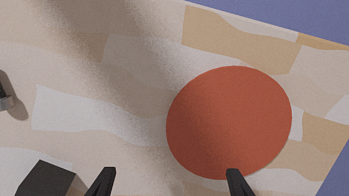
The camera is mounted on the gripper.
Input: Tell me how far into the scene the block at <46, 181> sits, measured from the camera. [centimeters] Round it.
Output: roughly 16 cm
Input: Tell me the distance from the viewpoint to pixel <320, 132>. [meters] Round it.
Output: roughly 0.18 m
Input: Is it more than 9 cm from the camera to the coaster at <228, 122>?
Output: yes
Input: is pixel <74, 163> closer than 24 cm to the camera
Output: yes
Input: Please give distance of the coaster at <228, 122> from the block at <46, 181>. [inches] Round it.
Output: roughly 5 in
